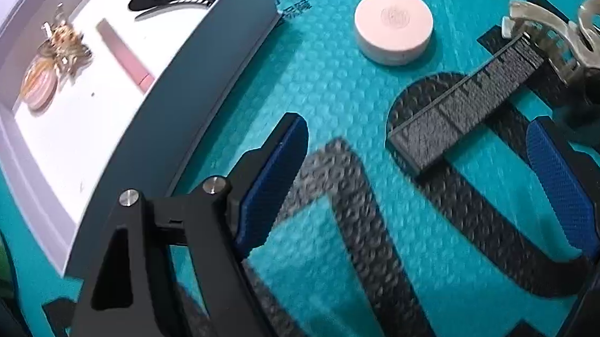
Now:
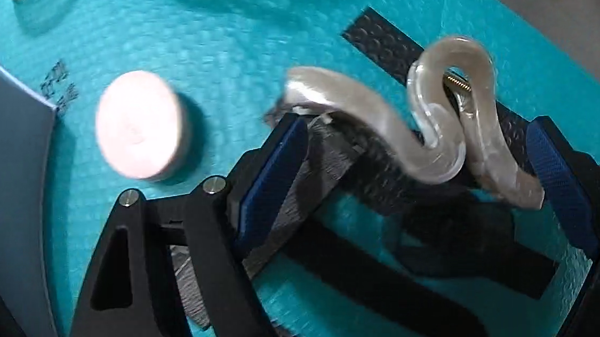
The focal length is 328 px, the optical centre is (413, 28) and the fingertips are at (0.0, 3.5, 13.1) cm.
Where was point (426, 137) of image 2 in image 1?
[588, 43]
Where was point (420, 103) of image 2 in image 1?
[583, 27]
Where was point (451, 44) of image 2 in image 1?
out of view
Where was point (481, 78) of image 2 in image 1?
out of view
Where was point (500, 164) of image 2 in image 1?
out of view
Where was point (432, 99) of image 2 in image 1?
[589, 27]
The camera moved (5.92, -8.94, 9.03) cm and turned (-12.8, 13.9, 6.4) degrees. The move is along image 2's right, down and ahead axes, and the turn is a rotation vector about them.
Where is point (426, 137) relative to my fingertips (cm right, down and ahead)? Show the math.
Same point in image 1: (588, 43)
Lens distortion: significant, but it mostly cancels in the depth
Without the rotation = (588, 43) rotated by (12.8, -13.9, -6.4) degrees = (495, -43)
Shift in y = -43 − 137 = -180 px
Pixels from centre = -43 − 28 = -71 px
Depth = (focal length × move down − pixels from centre × move ahead) / shift = (328 × (-8.94) − (-71) × 9.03) / (-180) = (-2932.32 − (-641.13)) / (-180) = -2291.19 / (-180) = 12.7 cm
Right of the camera ≈ 0.5 cm
Down from the camera ≈ 4.4 cm
Offset = (right, down, depth) − fingertips = (0.5, 4.4, 12.7) − (0.0, 3.5, 13.1) = (0.5, 0.9, -0.4) cm
Between the fingers? yes
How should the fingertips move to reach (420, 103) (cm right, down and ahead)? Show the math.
Same point in image 1: (583, 27)
Lens distortion: significant, but it mostly cancels in the depth
Without the rotation = (583, 27) rotated by (12.8, -13.9, -6.4) degrees = (490, -58)
Shift in y = -58 − 103 = -161 px
Pixels from centre = -58 − 28 = -86 px
Depth = (focal length × move down − pixels from centre × move ahead) / shift = (328 × (-8.94) − (-86) × 9.03) / (-161) = (-2932.32 − (-776.58)) / (-161) = -2155.74 / (-161) = 13.4 cm
Right of the camera = (x − centre x) × depth / focal length = (420 − 413) × 13.4 / 328 = 0.3 cm
Down from the camera = (y − centre y) × depth / focal length = (103 − 28) × 13.4 / 328 = 3.1 cm
Offset = (right, down, depth) − fingertips = (0.3, 3.1, 13.4) − (0.0, 3.5, 13.1) = (0.3, -0.4, 0.3) cm
Between the fingers? yes
